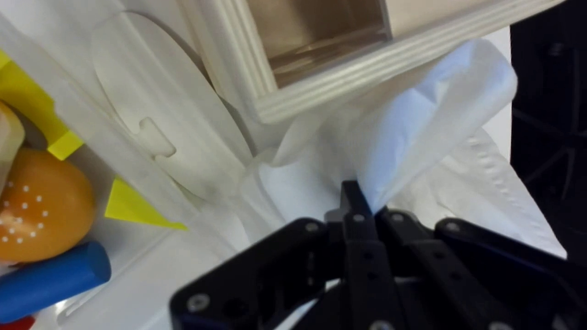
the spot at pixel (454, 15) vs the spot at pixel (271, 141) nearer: the spot at pixel (454, 15)
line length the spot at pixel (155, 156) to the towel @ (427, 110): 6.9 inches
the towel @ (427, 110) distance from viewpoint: 5.5 inches
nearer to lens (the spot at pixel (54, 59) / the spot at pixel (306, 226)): the spot at pixel (306, 226)
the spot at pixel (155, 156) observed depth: 9.1 inches
